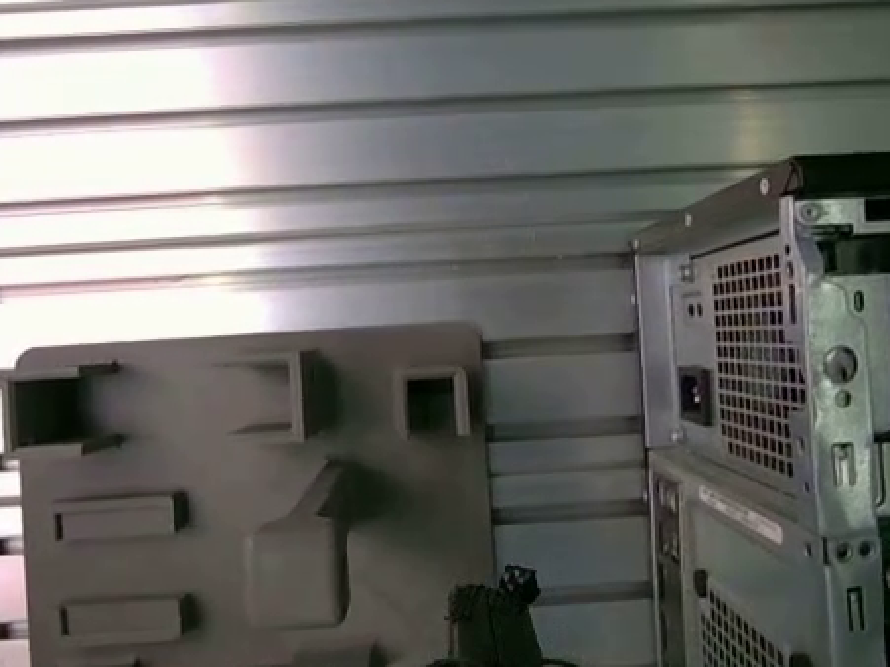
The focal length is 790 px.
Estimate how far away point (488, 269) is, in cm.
37.6
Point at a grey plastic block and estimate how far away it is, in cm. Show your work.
Position in the image: (147, 516)
Opposite edges: (56, 523), (183, 513)
Size in the image = sqrt((183 - 56)^2 + (523 - 513)^2) = 127 px
Real size: about 5.9 cm
Depth = focal length * real size / size in the image = 790 * 5.9 / 127 = 36.7 cm
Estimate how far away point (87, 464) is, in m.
0.36
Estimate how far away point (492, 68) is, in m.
0.38
